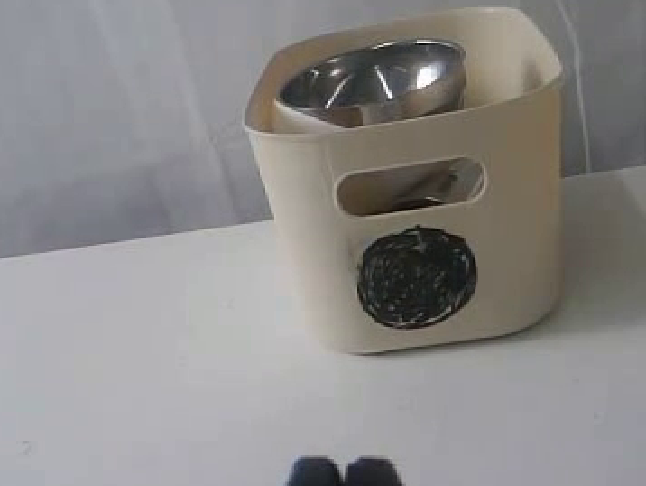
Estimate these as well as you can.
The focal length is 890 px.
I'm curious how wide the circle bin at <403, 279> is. Close to 15.5 cm.
